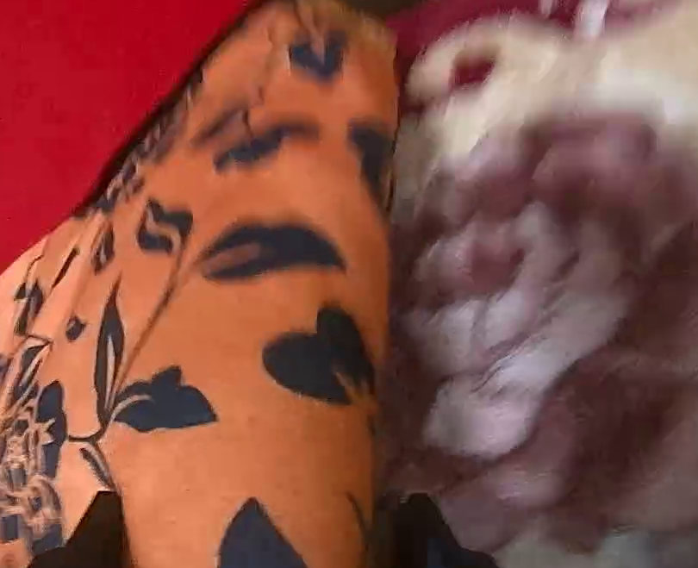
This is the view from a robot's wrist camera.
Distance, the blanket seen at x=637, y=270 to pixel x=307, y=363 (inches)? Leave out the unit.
3.8
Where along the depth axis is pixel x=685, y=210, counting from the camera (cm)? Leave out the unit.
13.3
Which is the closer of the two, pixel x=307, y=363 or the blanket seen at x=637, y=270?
pixel x=307, y=363
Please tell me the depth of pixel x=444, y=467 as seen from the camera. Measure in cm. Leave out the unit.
14.8
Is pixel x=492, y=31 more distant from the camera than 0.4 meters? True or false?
false
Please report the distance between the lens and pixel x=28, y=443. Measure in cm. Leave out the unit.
17.0
